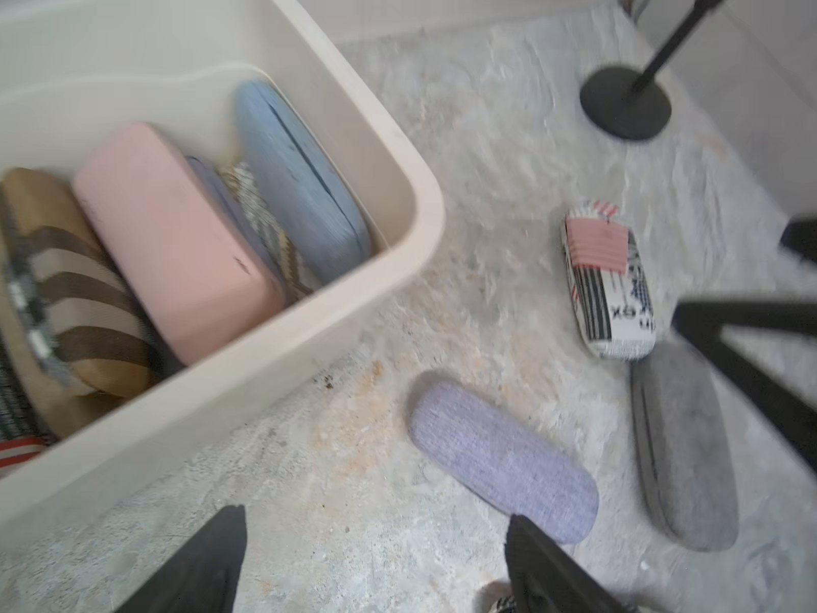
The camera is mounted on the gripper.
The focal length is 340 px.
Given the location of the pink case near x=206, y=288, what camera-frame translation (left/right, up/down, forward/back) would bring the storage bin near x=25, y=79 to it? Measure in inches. Right: 3.8 inches, down: 4.4 inches and forward: 0.6 inches
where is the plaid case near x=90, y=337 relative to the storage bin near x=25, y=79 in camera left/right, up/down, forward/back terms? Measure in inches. Right: 2.1 inches, down: 5.4 inches and back: 0.7 inches
